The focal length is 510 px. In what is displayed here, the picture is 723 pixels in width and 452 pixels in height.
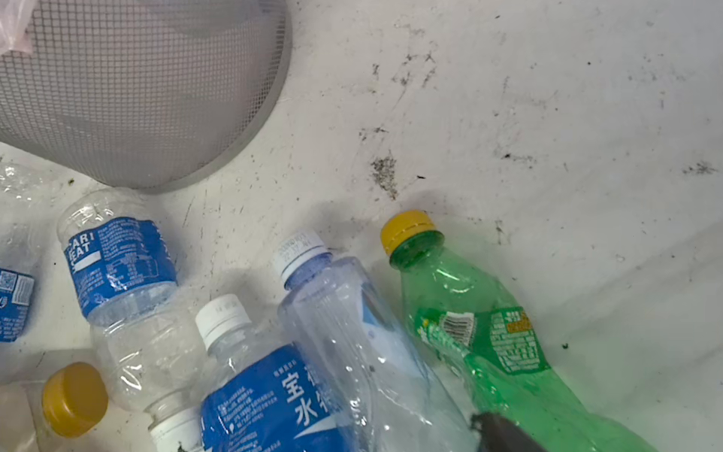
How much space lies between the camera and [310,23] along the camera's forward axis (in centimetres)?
37.1

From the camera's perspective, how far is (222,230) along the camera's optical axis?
351 mm

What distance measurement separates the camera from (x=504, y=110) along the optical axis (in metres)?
0.335

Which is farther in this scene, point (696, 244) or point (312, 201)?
point (312, 201)

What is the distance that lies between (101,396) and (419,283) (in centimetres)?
21.7

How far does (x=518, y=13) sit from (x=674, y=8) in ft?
0.254

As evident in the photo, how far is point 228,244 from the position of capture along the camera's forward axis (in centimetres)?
34.7

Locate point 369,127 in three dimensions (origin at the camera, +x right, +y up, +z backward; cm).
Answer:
(0.3, 6.2, -34.7)

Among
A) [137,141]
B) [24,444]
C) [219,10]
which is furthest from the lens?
[24,444]

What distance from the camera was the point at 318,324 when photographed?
0.913 feet

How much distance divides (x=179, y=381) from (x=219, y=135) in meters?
0.149

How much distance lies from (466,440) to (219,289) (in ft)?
0.547

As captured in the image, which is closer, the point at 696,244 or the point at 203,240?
the point at 696,244

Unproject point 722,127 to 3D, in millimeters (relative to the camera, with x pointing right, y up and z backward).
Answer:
(179, 51, -315)

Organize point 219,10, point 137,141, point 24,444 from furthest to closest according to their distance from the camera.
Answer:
point 24,444 > point 137,141 > point 219,10

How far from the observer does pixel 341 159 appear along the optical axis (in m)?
0.346

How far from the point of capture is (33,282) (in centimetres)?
35.4

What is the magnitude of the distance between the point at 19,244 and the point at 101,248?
0.100m

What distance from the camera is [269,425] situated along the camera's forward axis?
27.0cm

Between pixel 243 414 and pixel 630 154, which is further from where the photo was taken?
pixel 630 154

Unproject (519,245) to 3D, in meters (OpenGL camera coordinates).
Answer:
(0.082, -0.008, -0.318)

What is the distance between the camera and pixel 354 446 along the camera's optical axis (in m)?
0.270

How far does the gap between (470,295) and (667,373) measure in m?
0.096
